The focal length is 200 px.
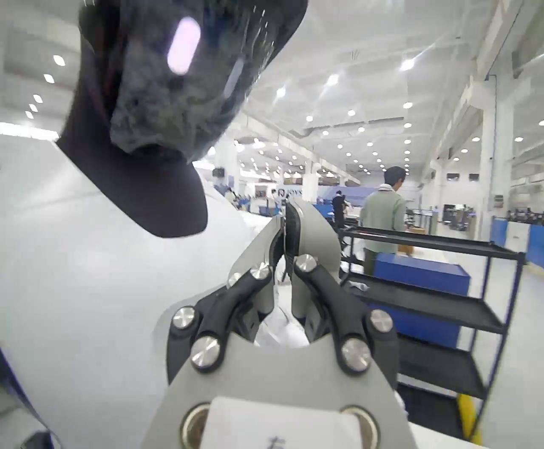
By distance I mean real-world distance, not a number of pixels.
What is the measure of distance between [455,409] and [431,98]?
18.675 feet

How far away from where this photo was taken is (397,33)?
125.45 inches

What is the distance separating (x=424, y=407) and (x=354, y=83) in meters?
5.30

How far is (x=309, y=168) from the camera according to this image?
262.68 inches

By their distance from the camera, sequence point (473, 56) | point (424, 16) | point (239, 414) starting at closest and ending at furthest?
1. point (239, 414)
2. point (424, 16)
3. point (473, 56)

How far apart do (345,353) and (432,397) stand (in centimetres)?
189.9

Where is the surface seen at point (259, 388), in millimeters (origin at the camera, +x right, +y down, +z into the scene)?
(-6, 47, 55)

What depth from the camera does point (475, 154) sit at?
5477mm

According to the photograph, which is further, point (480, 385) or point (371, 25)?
point (371, 25)

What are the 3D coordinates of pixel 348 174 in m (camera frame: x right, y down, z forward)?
(2.336, -1.515, 6.969)

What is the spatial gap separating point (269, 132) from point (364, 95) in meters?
2.82

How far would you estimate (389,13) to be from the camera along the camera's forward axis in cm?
289.2

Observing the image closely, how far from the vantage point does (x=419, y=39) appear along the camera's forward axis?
321.5cm

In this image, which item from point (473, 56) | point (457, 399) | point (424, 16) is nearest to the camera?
point (457, 399)

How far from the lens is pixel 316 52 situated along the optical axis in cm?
374.6

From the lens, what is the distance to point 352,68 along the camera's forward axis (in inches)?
157.65

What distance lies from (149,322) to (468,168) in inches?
310.54

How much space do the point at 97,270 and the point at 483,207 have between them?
654.9cm

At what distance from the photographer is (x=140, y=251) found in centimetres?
18.4

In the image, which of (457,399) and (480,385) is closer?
(480,385)

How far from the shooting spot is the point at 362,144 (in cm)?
659.0

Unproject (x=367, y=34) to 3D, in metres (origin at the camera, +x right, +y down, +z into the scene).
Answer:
(1.464, -3.138, 3.287)

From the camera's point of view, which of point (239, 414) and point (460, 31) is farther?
point (460, 31)
